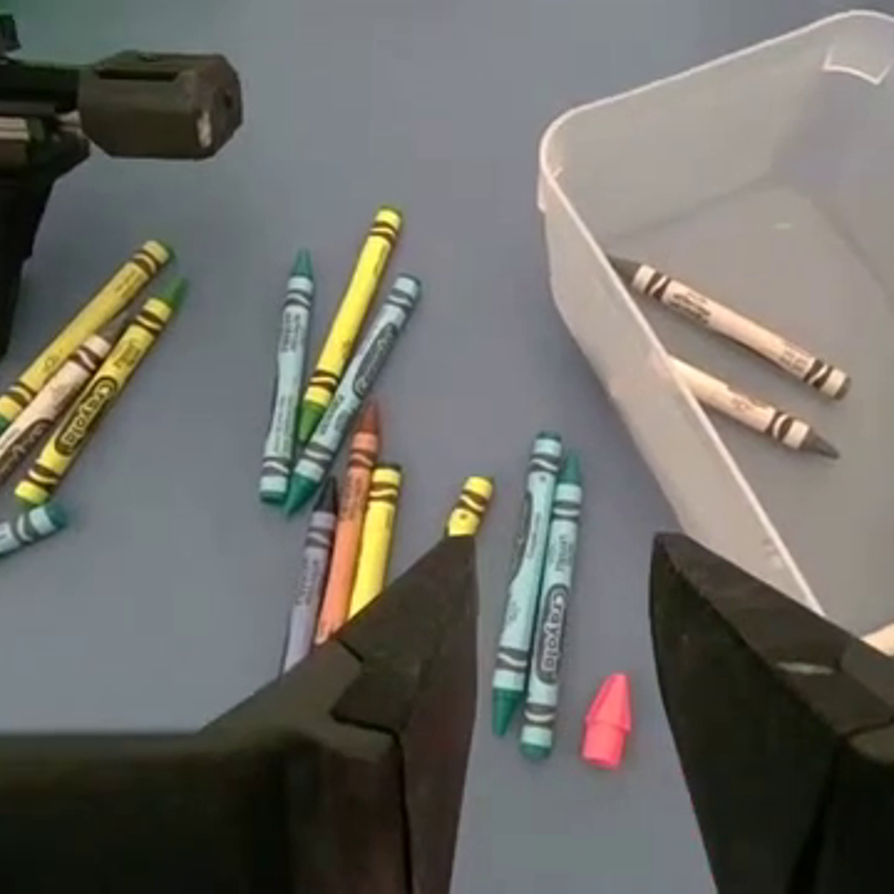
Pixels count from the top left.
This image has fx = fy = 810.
hand lined up w/ the yellow crayon located at (388, 222) to within 30 mm? Return a boolean. false
The gripper tips — how far from the orange crayon located at (368, 438)? 157 mm.
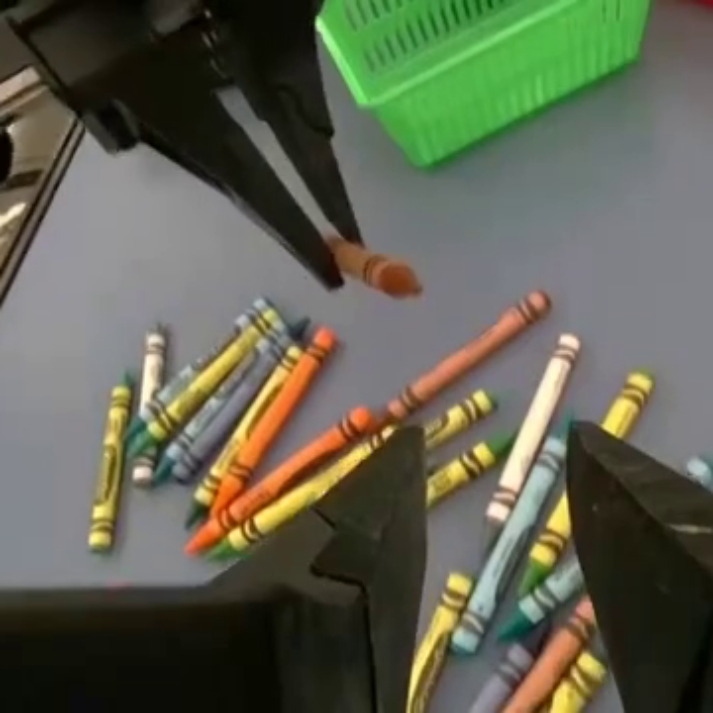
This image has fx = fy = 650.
hand lined up w/ the pale crayon located at (563, 357) to within 30 mm? Return a boolean. false
The gripper tips — how far from the brown crayon located at (533, 307)? 164 mm.
